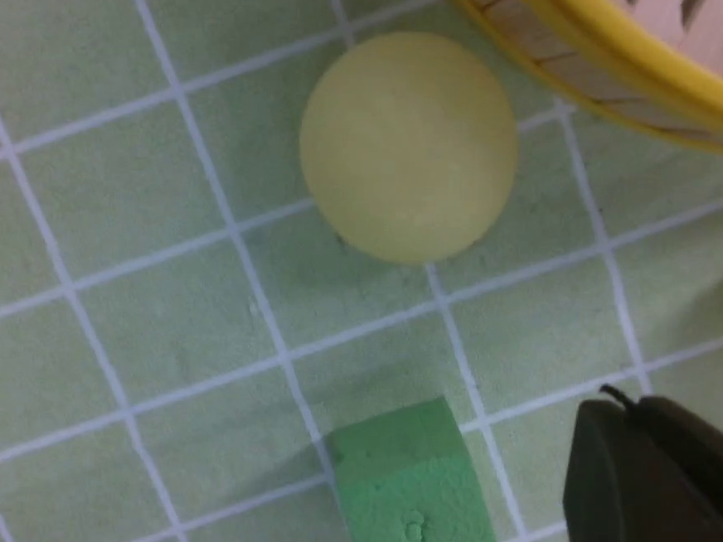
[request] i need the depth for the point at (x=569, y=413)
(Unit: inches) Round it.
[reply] 9 inches
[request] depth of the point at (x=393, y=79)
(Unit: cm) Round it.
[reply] 17 centimeters
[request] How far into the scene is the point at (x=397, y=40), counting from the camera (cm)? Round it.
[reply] 17 centimeters
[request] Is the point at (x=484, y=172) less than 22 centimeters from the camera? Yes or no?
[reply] yes
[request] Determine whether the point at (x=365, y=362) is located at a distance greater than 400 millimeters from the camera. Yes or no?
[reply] no
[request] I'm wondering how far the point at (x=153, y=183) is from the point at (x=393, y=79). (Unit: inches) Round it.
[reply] 3 inches
